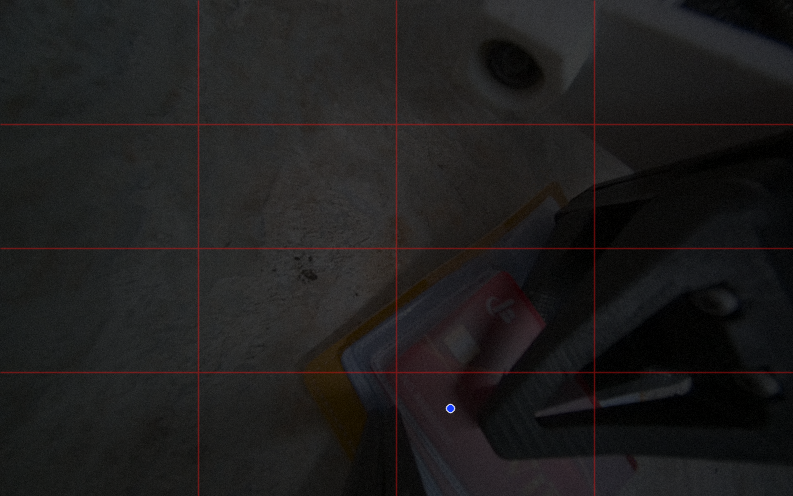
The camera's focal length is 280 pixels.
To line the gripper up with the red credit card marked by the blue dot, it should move 2 cm to the right and 1 cm up.
